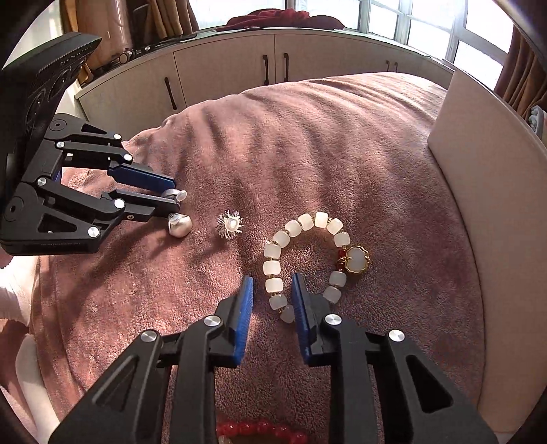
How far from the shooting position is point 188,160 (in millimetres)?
174

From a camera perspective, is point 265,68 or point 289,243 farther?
point 265,68

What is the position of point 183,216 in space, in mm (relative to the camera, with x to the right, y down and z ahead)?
(-64, -8, 140)

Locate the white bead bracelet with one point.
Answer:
[273,266]

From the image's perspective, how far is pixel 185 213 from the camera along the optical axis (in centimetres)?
14.7

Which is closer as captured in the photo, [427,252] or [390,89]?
[427,252]

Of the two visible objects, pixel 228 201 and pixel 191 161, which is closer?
pixel 228 201

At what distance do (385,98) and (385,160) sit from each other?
0.15m

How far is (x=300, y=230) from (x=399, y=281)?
0.07 meters

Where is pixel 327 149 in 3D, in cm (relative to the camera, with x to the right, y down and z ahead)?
(4.7, -6.8, 17.0)

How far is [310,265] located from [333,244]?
0.02m

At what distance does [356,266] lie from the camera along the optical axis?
117 millimetres

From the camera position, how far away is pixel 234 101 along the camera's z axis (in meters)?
0.24

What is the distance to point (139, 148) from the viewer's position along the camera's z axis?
0.20m

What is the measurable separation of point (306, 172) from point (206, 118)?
14.4 cm

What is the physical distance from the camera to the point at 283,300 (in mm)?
111

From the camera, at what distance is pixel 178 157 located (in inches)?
6.94

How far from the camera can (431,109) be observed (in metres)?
0.21
